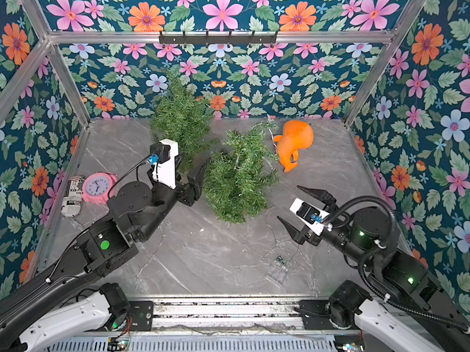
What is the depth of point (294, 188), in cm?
101.4
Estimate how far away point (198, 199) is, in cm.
57.5
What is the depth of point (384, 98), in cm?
103.3
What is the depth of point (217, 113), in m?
1.245
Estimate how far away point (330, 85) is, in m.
1.131
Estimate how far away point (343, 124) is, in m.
1.242
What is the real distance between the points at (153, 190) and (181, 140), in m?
0.309
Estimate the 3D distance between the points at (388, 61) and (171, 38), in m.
0.791
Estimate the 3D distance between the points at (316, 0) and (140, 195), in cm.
82.1
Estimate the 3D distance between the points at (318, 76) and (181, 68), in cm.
54.6
